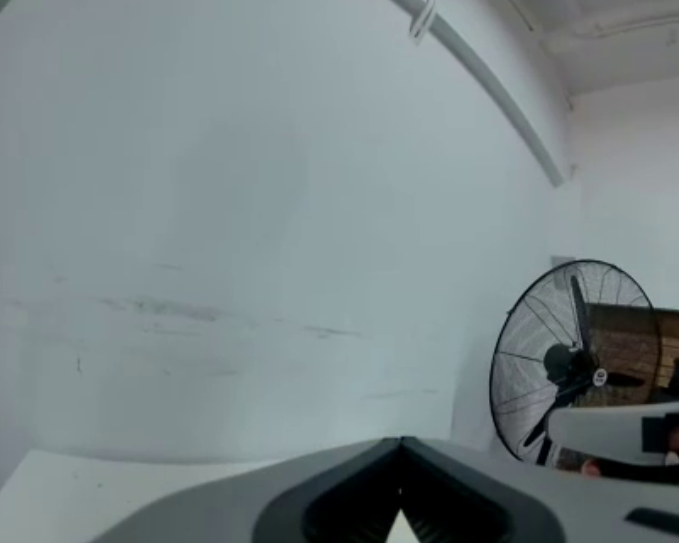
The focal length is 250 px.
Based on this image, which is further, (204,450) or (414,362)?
(414,362)

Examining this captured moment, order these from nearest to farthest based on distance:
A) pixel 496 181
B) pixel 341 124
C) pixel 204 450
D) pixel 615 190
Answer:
pixel 204 450, pixel 341 124, pixel 496 181, pixel 615 190

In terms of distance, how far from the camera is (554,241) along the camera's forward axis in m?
1.127

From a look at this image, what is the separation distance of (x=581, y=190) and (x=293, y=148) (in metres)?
1.697

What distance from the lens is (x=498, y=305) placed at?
32.72 inches

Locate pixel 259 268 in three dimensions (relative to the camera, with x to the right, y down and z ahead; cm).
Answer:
(-14.5, -0.8, 47.5)

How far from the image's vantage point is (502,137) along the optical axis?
35.08 inches

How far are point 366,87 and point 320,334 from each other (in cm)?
60.5

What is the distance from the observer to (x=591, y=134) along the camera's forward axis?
1148 millimetres

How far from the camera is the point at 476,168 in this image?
790 mm

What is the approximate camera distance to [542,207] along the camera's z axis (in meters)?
1.070

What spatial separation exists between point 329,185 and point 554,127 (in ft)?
5.031

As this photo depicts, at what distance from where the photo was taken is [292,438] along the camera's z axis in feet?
1.534

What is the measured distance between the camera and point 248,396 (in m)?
0.443

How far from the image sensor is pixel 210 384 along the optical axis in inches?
16.45

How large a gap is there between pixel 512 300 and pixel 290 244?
2.940 ft

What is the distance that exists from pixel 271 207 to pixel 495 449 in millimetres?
1266

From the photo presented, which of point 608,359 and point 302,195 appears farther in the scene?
point 608,359

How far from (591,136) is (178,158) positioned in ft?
7.144

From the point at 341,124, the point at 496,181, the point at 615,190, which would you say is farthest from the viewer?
the point at 615,190

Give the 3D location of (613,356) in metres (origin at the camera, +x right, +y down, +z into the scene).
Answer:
(1.483, 0.407, 0.844)

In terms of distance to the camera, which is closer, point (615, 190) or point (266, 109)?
point (266, 109)

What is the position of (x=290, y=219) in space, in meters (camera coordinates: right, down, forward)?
(-0.095, -0.101, 0.504)
